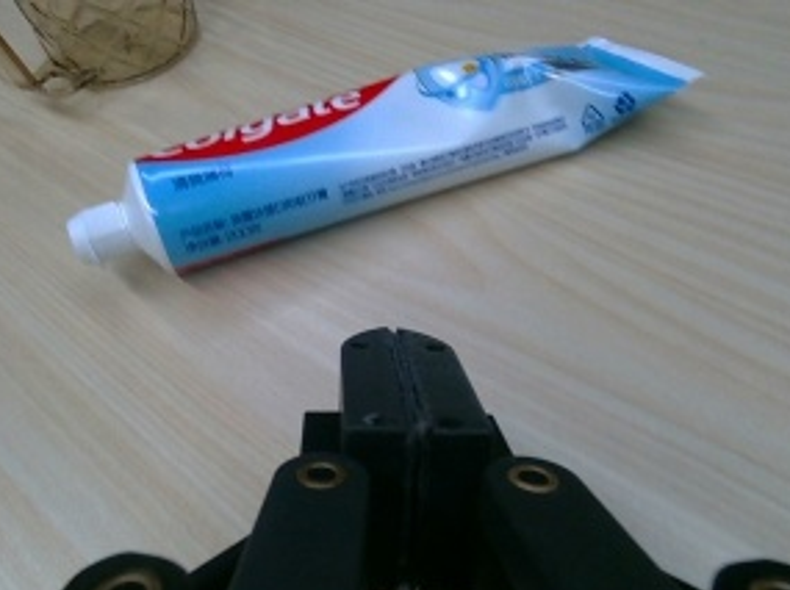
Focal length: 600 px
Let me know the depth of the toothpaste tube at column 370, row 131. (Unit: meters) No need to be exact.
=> ~0.19 meters.
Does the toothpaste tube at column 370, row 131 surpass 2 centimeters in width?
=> Yes.
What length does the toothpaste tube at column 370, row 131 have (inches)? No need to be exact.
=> ~8 inches.
